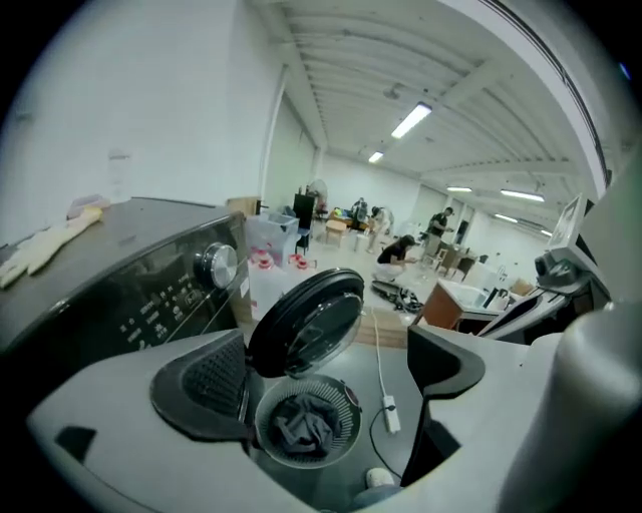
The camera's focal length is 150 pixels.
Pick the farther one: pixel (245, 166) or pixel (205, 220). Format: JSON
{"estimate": "pixel (245, 166)"}

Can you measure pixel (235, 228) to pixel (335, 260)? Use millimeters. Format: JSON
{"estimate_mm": 2771}

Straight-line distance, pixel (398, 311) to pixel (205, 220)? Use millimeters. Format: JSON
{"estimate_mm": 2105}

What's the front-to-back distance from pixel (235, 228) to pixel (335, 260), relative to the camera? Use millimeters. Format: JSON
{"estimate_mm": 2747}

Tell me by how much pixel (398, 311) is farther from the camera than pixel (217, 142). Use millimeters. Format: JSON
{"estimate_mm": 957}

